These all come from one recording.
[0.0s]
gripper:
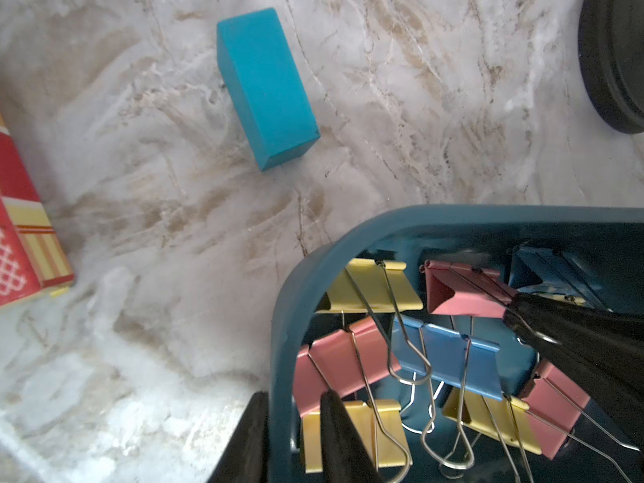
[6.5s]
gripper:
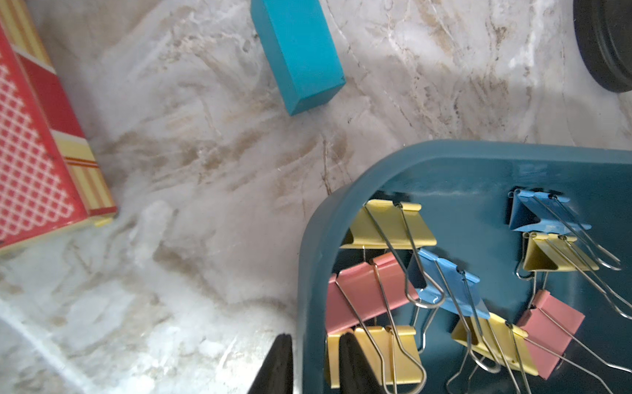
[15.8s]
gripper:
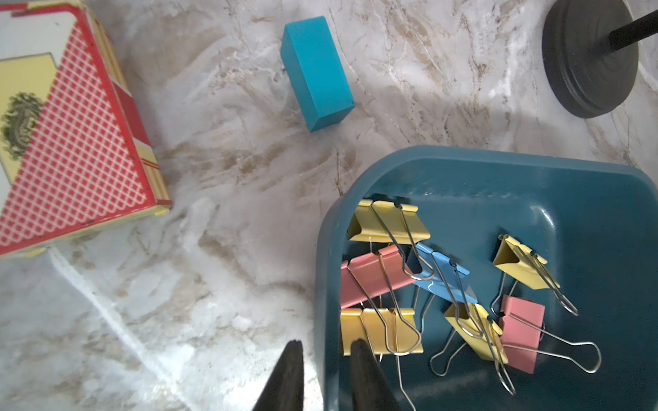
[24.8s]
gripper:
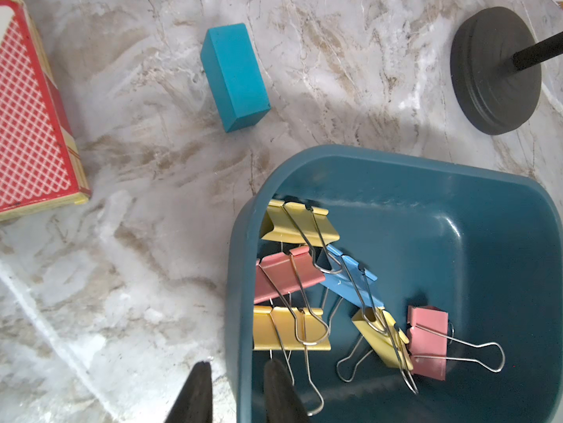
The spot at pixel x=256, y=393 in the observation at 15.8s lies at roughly 147 mm from the camera.
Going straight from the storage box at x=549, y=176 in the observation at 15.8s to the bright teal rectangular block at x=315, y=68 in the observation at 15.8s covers 154 mm.
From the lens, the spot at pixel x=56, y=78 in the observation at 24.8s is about 133 mm away.
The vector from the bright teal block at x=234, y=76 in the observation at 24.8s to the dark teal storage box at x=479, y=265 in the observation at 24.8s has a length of 251 mm.
